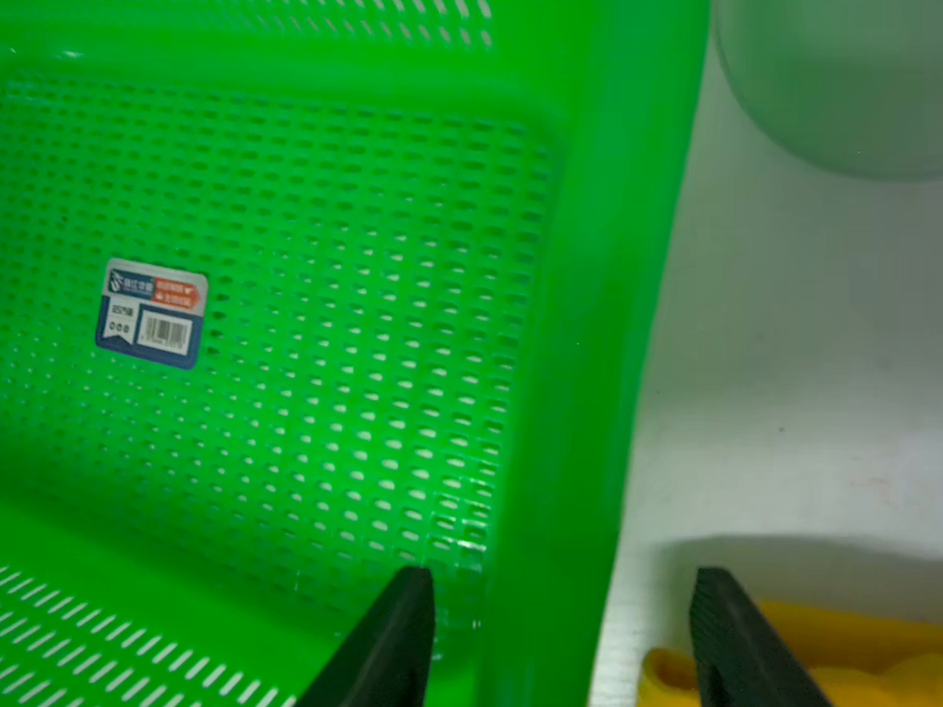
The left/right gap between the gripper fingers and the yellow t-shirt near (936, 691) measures 3 inches right.
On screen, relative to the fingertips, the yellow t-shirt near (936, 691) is lower.
